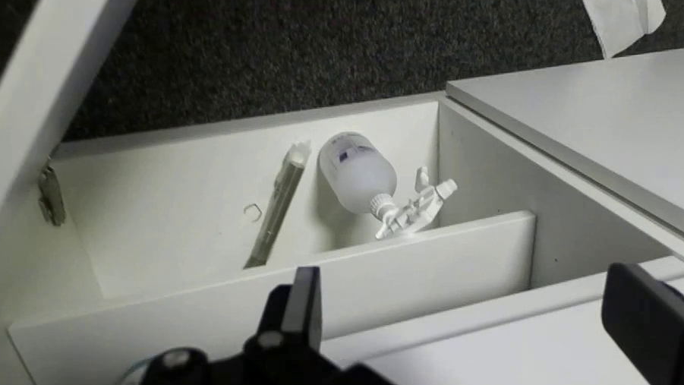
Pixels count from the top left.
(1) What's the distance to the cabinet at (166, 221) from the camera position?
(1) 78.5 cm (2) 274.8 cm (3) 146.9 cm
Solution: 1
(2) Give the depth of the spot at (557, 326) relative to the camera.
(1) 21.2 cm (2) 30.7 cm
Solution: 2
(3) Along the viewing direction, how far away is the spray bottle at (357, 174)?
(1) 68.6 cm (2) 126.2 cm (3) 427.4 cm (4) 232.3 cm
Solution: 1
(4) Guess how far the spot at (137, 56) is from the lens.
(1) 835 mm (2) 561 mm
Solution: 1
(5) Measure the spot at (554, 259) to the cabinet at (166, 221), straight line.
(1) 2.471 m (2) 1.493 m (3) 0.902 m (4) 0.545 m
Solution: 4
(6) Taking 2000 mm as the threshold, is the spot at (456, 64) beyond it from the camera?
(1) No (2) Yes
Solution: 1
